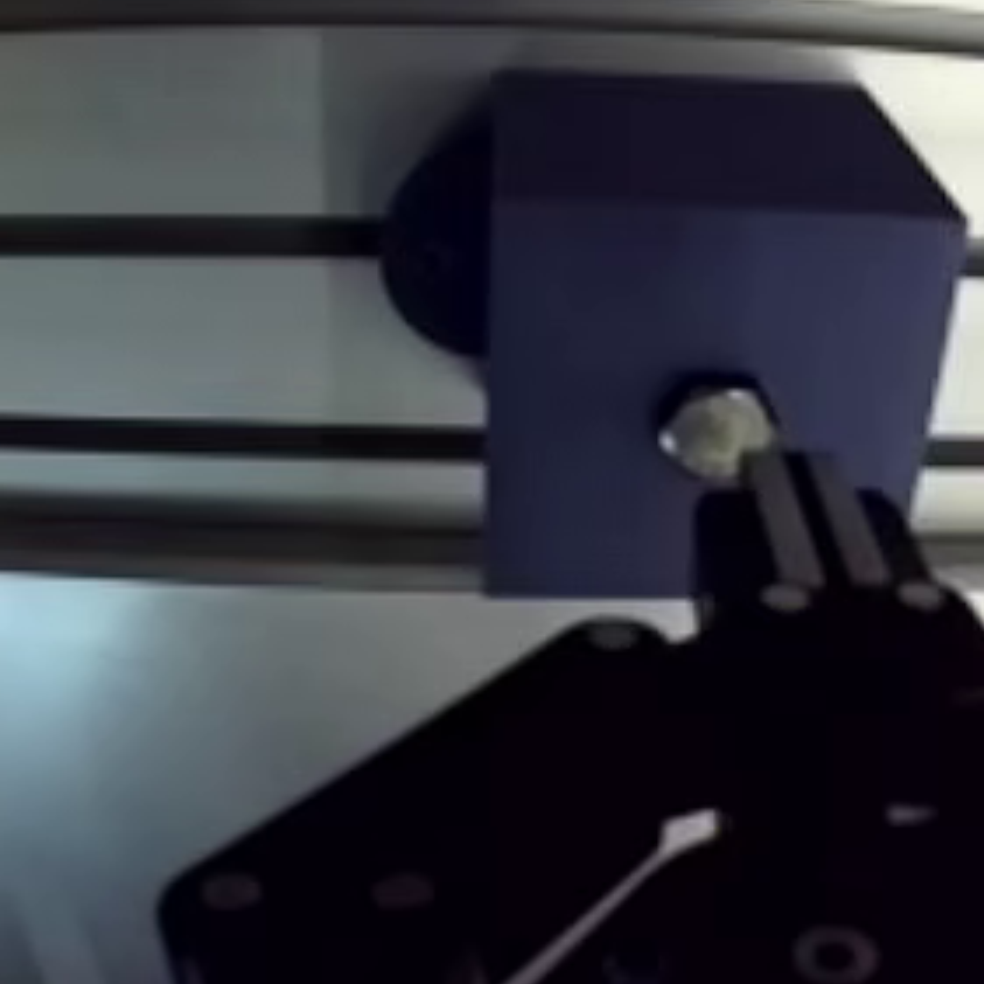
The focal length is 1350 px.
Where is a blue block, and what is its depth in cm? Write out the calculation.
Pixel: (730, 239)
Edge pixels: (488, 334), (943, 334)
Size in the image = 943 - 488 = 455 px
Real size: about 7.3 cm
Depth = focal length * real size / size in the image = 1350 * 7.3 / 455 = 21.7 cm
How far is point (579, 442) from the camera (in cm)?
21.9
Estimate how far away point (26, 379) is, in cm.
28.9
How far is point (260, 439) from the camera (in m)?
0.302
